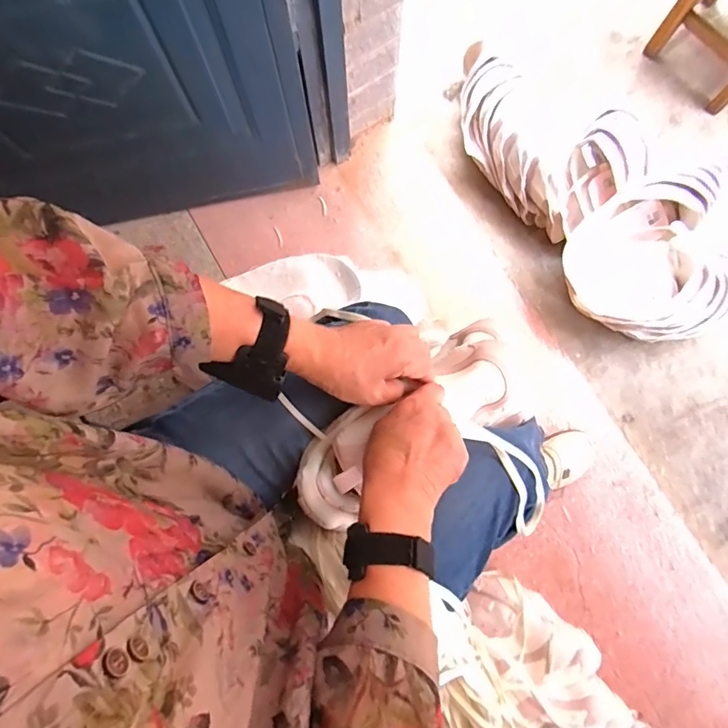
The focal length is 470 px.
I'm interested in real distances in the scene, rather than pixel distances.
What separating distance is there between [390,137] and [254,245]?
1.259 ft

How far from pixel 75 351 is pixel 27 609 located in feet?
0.459

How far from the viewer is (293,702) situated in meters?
0.257

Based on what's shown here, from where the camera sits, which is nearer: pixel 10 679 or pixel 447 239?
pixel 10 679

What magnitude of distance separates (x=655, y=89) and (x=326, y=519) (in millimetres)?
1322

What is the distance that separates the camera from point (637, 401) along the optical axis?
925 millimetres

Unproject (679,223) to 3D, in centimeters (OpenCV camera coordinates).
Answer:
(57.4, -25.6, 86.3)

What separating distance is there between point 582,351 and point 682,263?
227 millimetres

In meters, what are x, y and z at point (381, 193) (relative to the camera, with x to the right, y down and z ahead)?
(0.037, -0.363, 1.009)

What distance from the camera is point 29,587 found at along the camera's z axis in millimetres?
185

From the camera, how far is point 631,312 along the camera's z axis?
2.695 ft

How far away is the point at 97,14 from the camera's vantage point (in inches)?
22.10

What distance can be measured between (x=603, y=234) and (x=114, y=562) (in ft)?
3.028

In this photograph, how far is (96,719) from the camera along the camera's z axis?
175 millimetres

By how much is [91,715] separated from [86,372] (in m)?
0.173

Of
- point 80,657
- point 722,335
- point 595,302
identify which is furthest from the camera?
point 722,335

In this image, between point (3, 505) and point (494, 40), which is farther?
point (494, 40)

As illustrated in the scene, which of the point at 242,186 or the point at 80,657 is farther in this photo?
the point at 242,186

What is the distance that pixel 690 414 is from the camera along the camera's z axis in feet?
3.063

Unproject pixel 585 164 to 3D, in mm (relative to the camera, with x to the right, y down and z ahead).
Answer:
(440, -396, 942)

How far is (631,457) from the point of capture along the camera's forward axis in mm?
901

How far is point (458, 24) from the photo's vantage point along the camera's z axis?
1023 mm

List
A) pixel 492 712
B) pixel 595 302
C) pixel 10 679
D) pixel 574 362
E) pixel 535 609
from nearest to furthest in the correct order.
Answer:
pixel 10 679
pixel 492 712
pixel 535 609
pixel 595 302
pixel 574 362
